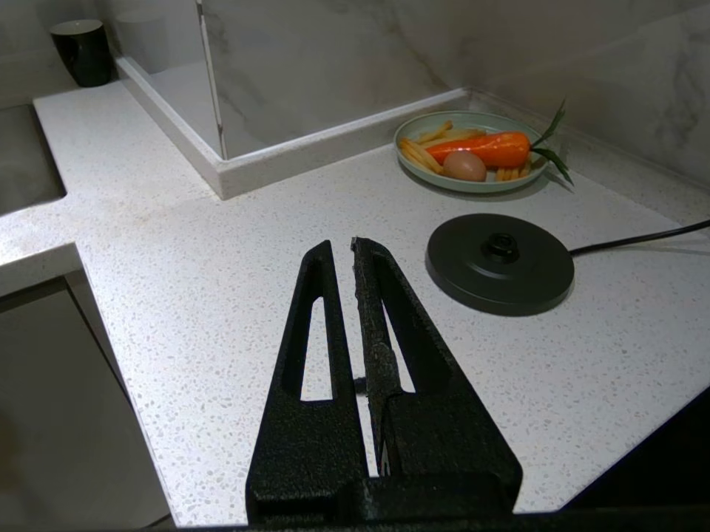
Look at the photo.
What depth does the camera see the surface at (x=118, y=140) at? 0.687 metres
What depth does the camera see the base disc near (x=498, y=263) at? 0.468 metres
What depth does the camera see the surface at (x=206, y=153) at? 0.572 metres
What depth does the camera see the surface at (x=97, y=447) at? 0.713 metres
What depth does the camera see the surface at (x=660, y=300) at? 0.457 metres
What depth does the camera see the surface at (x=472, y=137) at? 0.649 metres
